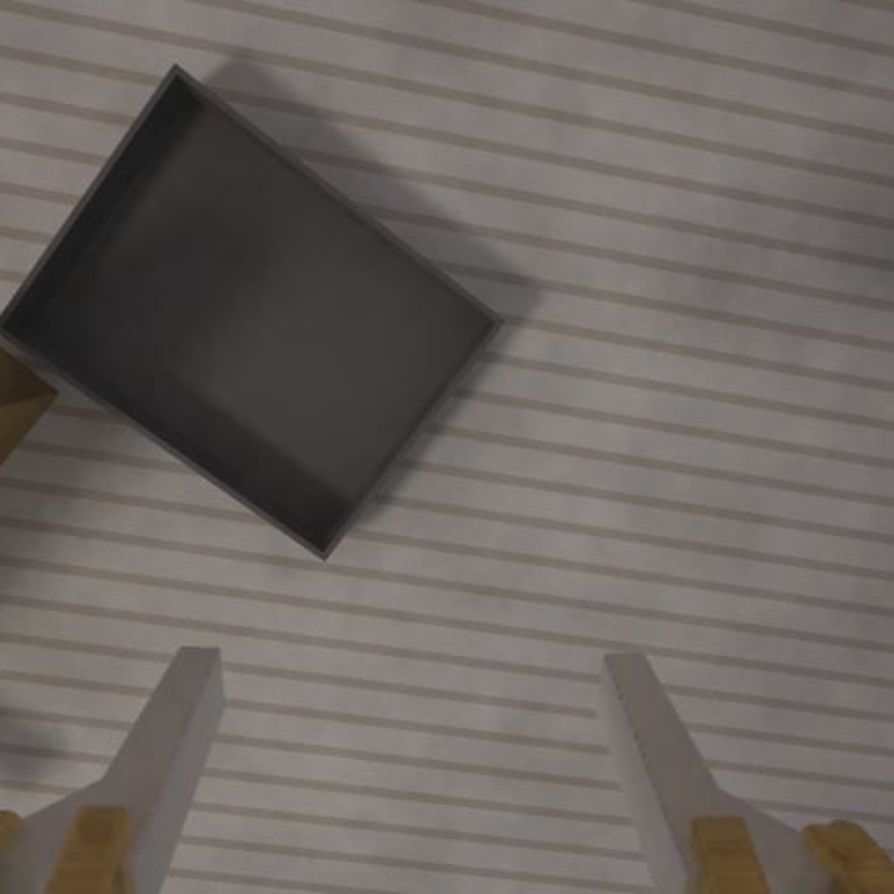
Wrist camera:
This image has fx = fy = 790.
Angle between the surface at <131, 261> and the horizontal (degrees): 0
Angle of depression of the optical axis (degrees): 79
